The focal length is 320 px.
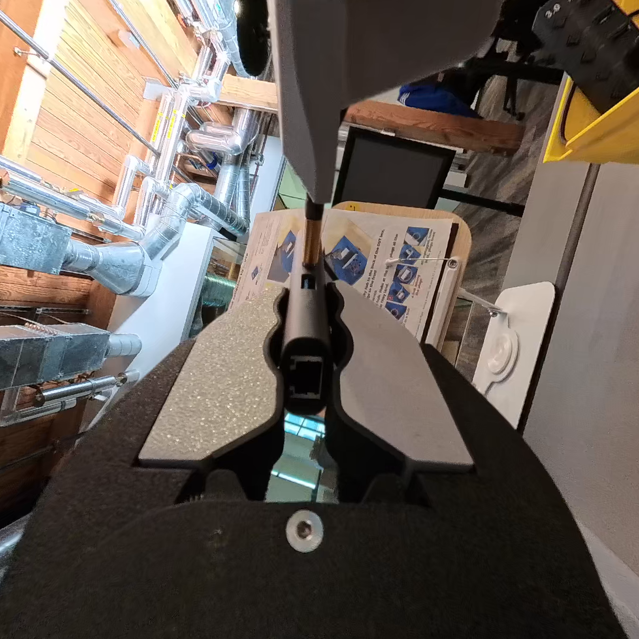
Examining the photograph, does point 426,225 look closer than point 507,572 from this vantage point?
No

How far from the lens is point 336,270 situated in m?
0.512

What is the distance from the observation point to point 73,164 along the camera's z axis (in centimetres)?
247.1

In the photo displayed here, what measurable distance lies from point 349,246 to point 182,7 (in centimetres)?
312.3

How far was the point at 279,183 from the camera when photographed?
4.189 m

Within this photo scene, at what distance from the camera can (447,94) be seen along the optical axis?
2754 mm

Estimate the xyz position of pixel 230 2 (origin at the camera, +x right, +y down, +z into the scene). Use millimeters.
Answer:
(-744, -2647, 2522)

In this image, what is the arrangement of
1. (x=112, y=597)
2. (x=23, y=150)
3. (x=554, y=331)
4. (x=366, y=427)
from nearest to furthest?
(x=112, y=597), (x=366, y=427), (x=554, y=331), (x=23, y=150)

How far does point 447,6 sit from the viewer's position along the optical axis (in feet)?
0.254

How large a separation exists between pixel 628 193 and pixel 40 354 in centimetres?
262.2

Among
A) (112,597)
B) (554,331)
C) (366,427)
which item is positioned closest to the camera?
(112,597)

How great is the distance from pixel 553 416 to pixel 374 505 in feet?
1.356

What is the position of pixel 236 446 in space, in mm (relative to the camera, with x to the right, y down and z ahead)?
(-17, 26, 66)

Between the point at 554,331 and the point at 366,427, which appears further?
the point at 554,331

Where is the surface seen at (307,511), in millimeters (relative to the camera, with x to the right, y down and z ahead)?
(-2, 31, 53)

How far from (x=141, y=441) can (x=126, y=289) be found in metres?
3.026

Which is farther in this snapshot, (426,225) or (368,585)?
(426,225)

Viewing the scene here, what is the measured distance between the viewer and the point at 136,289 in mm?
2708

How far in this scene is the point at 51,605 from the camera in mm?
42

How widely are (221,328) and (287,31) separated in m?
0.078

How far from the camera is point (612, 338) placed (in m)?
0.322

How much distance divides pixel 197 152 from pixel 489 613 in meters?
4.001

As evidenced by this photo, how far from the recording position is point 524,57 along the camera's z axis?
2540 millimetres
